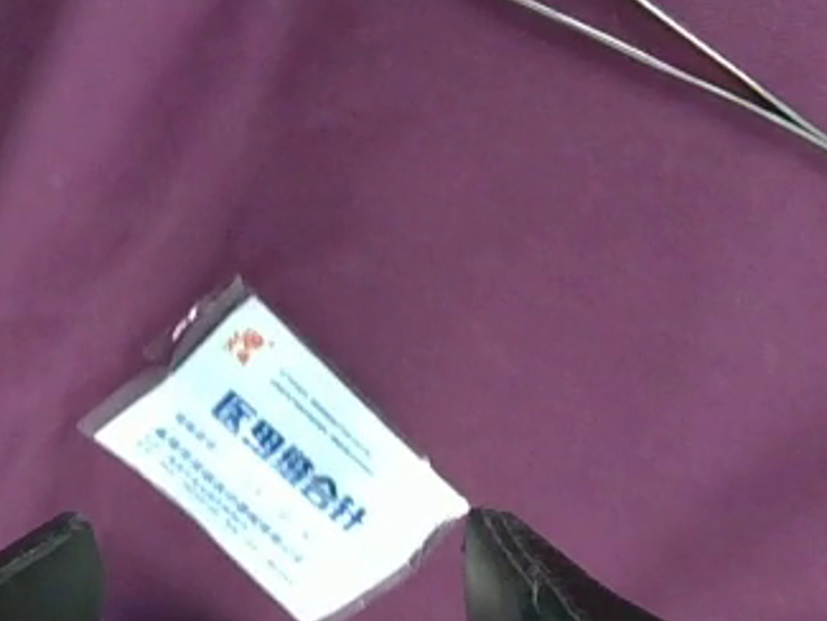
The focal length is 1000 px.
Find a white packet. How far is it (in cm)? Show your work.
Location: (248, 433)
Endpoints: (169, 360), (393, 579)
Size in the image = sqrt((393 - 169)^2 + (579 - 360)^2) = 313 px
Actual size: about 6.7 cm
Distance from the camera = focal length * actual size / size in the image = 1000 * 6.7 / 313 = 21.4 cm
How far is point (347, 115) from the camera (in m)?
0.186
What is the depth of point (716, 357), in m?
0.203
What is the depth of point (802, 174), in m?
0.191
